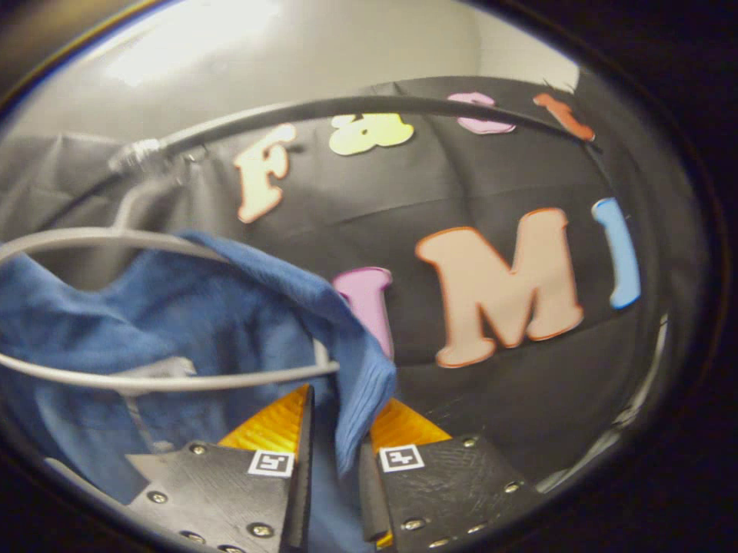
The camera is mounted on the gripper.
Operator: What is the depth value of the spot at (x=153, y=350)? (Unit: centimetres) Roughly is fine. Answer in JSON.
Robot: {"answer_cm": 9}
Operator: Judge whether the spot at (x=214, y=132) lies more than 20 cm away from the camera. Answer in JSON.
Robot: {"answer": false}
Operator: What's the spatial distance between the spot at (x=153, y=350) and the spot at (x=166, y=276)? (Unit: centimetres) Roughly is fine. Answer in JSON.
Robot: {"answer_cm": 5}
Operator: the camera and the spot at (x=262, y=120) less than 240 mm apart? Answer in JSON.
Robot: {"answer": true}
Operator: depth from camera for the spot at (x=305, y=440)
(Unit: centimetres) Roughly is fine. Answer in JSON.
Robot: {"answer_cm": 8}
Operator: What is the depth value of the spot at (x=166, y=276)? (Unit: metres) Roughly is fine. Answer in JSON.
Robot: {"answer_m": 0.11}
